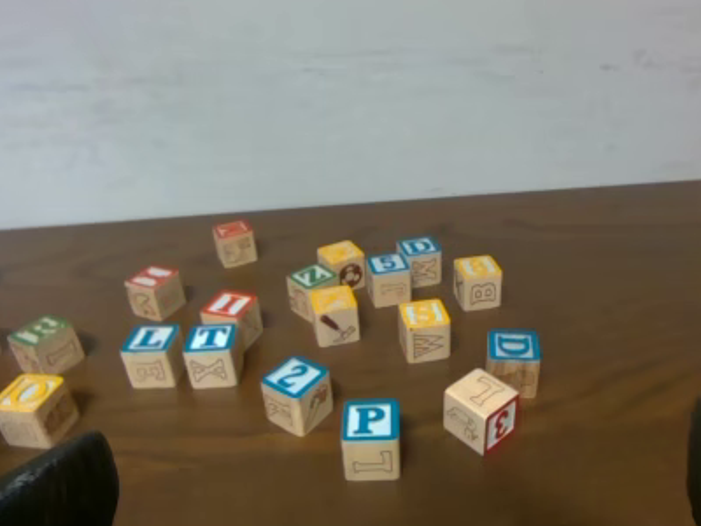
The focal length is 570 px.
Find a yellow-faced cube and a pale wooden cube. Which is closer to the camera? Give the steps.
Yellow-faced cube: at (424, 316), depth ~ 38.1 cm
Pale wooden cube: at (295, 384), depth ~ 32.5 cm
Compare the depths: 32.5 < 38.1
Closer: pale wooden cube
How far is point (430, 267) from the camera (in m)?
0.457
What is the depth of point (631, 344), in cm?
39.6
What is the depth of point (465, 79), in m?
0.573
